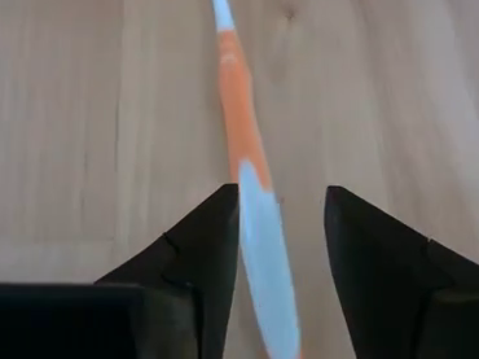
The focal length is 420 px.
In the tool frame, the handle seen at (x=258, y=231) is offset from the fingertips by 1 centimetre left, 2 centimetres down and 2 centimetres forward.
